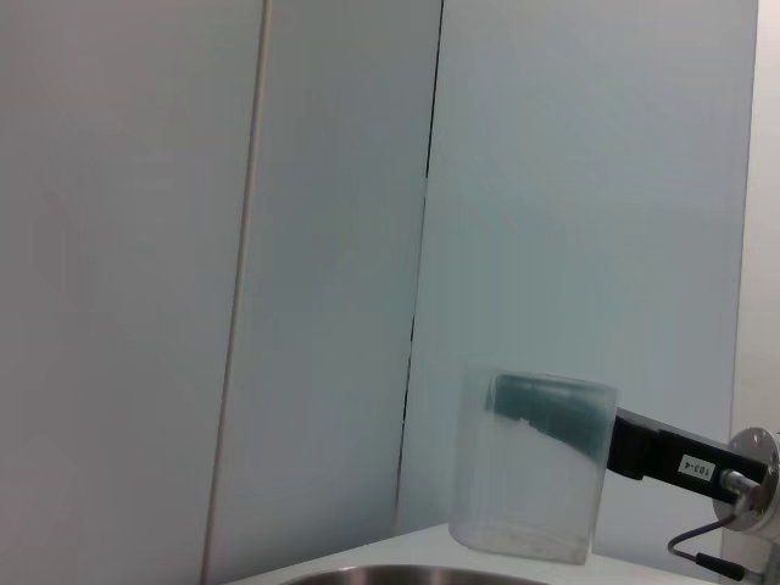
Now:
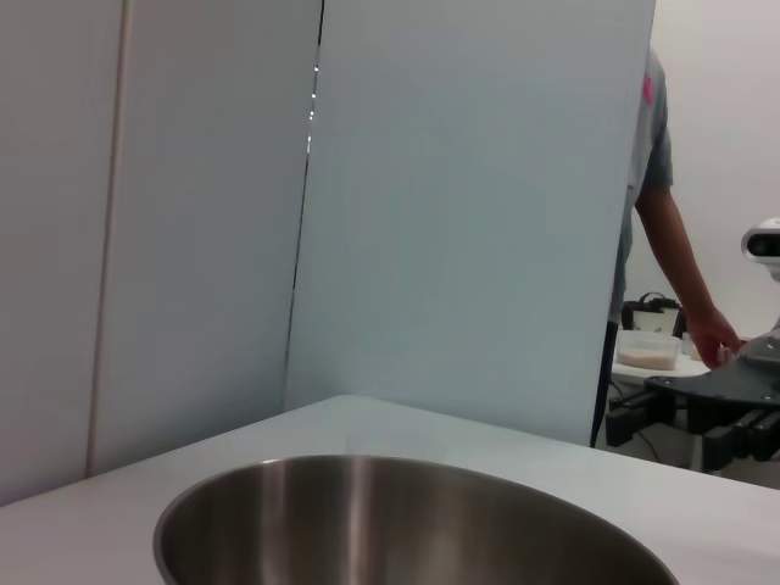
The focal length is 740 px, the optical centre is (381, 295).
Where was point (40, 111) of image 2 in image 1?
[171, 255]
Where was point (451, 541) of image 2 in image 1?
out of view
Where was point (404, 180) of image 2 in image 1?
[502, 306]
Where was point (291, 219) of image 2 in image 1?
[396, 346]
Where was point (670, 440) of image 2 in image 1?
out of view
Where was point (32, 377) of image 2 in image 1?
[152, 490]
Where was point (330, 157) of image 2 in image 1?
[432, 287]
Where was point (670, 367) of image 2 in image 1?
out of view
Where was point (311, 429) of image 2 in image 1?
[412, 553]
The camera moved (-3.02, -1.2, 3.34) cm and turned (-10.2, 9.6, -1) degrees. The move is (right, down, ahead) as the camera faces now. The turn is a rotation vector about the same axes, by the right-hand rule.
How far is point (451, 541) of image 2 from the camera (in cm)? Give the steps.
Same point in image 1: out of view, so can't triangulate
Depth by eye ≈ 39.4 cm
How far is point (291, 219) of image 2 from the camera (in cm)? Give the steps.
Same point in image 1: (396, 346)
Lens distortion: small
Corrected for the turn = (396, 346) rotated by (10.2, -9.6, 1) degrees = (271, 213)
Disparity in x = 271 - 291 = -20 px
Pixels from centre = 271 - 381 = -110 px
Depth = (focal length × move right - pixels from centre × move ahead) / disparity = (740 × (-3.02) - (-110) × 3.34) / (-20) = (-2234.8 - (-367.4)) / (-20) = -1867.4 / (-20) = 93.4 cm
